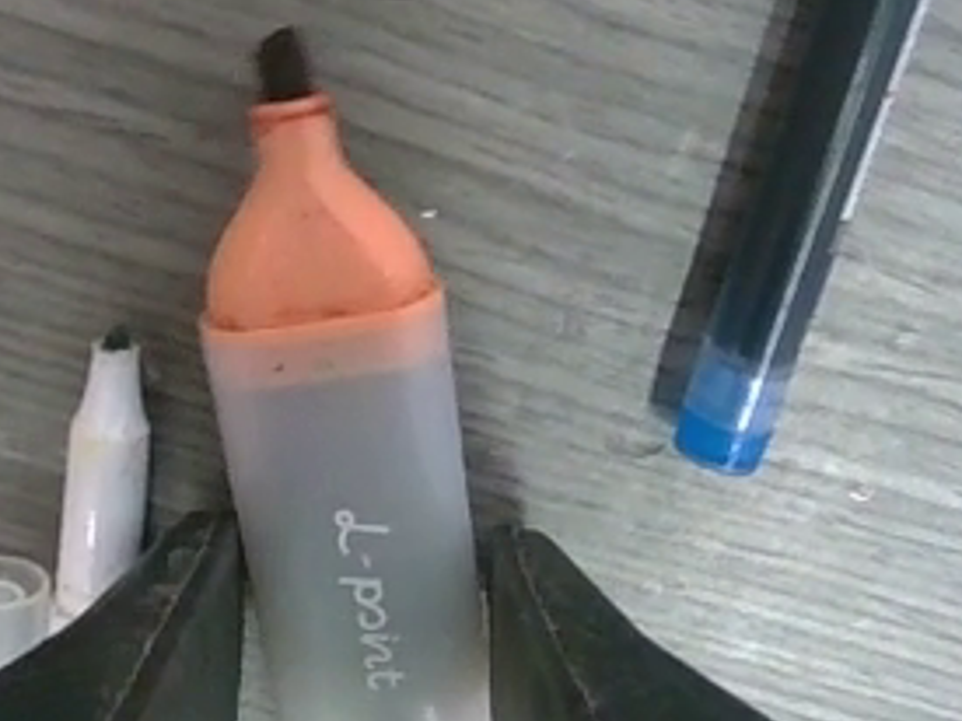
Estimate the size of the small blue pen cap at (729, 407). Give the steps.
Actual size ~ 1.1 cm
Edges: (706, 468), (746, 367)
Size in the image = sqrt((746 - 706)**2 + (468 - 367)**2) = 109 px
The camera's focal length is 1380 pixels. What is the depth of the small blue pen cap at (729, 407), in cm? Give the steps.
Depth = focal length * actual size / size in the image = 1380 * 1.1 / 109 = 13.9 cm
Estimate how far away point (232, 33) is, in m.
0.13
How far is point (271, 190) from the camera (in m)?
0.12
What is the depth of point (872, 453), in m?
0.15
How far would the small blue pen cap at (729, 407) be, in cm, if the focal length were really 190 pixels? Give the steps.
Depth = focal length * actual size / size in the image = 190 * 1.1 / 109 = 1.9 cm
